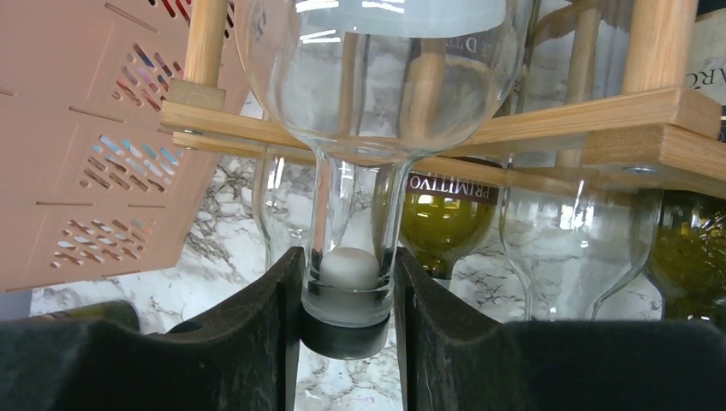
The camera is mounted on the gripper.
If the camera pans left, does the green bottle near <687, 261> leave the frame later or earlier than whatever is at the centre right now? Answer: Earlier.
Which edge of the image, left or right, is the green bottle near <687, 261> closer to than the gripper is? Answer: Right.
